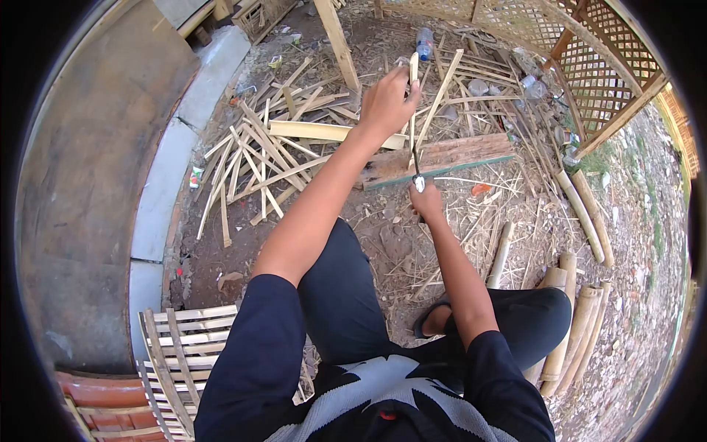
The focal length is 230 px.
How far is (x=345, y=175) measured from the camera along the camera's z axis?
311 mm

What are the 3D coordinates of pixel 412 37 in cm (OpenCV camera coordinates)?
(30.2, -109.6, 93.3)

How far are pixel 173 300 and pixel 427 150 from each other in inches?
51.84

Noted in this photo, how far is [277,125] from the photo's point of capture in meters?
0.78

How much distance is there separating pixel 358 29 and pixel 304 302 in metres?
1.47

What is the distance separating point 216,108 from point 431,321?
1.31 meters

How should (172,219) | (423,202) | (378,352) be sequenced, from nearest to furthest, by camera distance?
(378,352) → (423,202) → (172,219)

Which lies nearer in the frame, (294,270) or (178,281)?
(294,270)

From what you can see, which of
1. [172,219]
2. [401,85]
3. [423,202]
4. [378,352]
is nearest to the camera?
[401,85]

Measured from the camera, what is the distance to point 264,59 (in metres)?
0.94

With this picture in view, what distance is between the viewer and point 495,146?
74.9 cm

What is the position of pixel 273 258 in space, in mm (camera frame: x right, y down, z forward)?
(-112, 39, 280)

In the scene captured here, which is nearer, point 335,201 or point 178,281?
point 335,201

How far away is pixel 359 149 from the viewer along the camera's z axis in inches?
12.20

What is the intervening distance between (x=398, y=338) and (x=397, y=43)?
142.3 centimetres

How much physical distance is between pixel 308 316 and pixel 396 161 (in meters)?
0.60

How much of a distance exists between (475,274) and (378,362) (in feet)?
0.82

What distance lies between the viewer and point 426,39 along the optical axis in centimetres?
85.0

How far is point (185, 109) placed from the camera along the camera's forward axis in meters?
0.66

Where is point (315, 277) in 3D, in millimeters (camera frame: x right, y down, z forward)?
(-68, 77, 342)

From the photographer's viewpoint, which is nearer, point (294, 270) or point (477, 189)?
point (294, 270)

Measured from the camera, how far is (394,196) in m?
0.81

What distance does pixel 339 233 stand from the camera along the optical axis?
1.149 feet
